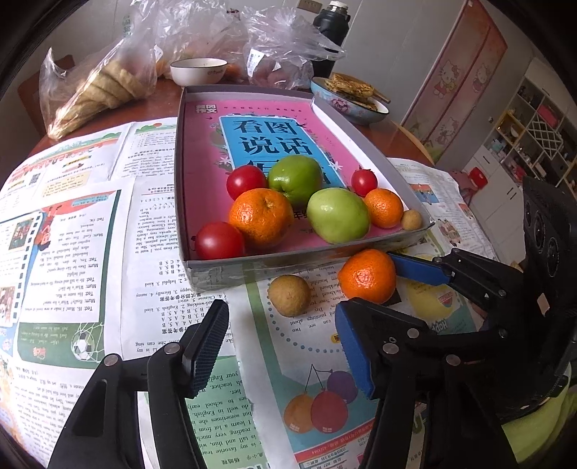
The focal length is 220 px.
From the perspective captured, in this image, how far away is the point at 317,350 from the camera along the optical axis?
0.135 m

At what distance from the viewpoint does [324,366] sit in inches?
5.11

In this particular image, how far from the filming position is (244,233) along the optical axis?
0.135 m

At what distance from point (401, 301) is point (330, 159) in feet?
0.585

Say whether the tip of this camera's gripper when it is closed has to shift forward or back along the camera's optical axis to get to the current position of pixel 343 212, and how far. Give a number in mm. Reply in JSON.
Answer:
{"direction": "forward", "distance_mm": 20}

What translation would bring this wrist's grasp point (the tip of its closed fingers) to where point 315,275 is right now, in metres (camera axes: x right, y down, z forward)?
(0.024, -0.013, 0.038)

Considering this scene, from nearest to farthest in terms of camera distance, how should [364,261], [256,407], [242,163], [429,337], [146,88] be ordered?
[429,337]
[256,407]
[364,261]
[242,163]
[146,88]

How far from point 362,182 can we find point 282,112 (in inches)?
7.55

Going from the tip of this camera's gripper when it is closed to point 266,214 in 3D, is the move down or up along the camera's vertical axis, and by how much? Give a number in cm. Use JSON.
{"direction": "up", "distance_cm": 5.4}

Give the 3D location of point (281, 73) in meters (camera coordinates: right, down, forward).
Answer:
(-0.006, -0.346, 0.345)

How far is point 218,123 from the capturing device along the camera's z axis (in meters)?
0.245

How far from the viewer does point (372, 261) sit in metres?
0.143

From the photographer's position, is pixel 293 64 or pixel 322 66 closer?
pixel 293 64

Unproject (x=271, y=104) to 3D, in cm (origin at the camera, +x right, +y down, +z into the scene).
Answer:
(-2.0, -23.2, 31.1)

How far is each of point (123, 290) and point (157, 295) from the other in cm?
2.7

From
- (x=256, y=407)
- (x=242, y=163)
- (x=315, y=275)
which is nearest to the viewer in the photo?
(x=256, y=407)

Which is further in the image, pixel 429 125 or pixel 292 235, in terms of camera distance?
pixel 429 125

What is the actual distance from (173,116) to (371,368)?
360 millimetres

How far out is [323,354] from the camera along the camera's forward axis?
0.134m

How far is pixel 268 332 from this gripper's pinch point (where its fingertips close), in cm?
2.3

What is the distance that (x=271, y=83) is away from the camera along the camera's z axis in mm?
367

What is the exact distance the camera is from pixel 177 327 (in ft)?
0.396

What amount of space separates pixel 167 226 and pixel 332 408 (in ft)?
0.584

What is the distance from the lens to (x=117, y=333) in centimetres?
10.5

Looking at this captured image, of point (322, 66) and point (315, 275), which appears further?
point (322, 66)

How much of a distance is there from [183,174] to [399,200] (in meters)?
0.199

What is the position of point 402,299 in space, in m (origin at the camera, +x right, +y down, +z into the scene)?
(0.106, 0.047, 0.175)
